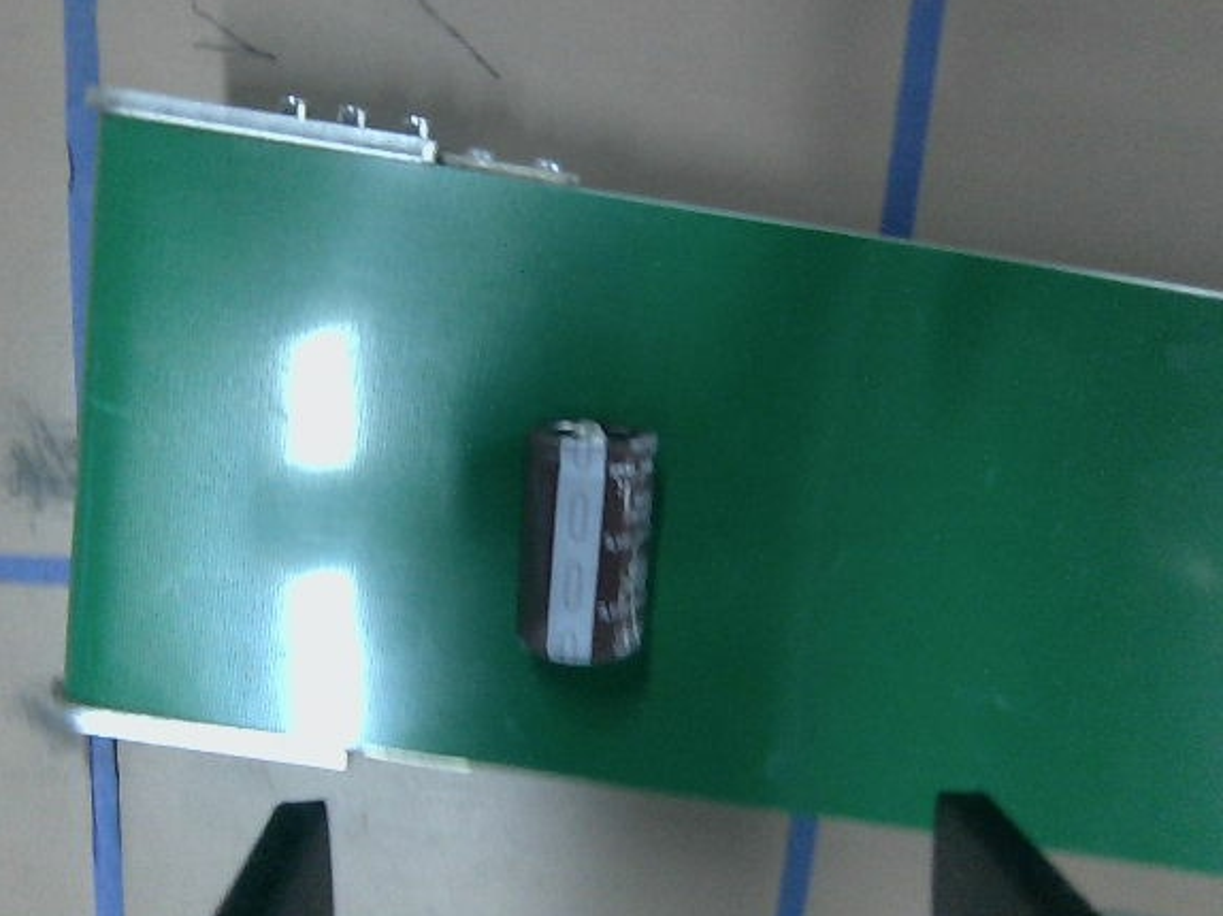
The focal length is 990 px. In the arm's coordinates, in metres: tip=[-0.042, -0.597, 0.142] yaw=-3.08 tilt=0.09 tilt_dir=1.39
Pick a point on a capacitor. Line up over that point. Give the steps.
Capacitor: at (591, 471)
Where the gripper would land: (605, 639)
Error right in the picture ≈ -0.003 m
Error up in the picture ≈ 0.041 m
Picture right, in the arm's axes = (cos(yaw), sin(yaw)) = (cos(-3.08), sin(-3.08)) = (-0.998, -0.062)
Picture up, in the arm's axes = (-sin(yaw), cos(yaw)) = (0.062, -0.998)
Move = error right × picture right + error up × picture up = -0.003 × (-0.998, -0.062) + 0.041 × (0.062, -0.998) = (0.006, -0.041) m
Goal = tip + move = (-0.042, -0.597) + (0.006, -0.041) = (-0.036, -0.638) m
Length of the move = √(0.006² + (-0.041)²) = 0.041 m
Lined up already (within 0.02 m)? 0.041 ≥ 0.02, so no
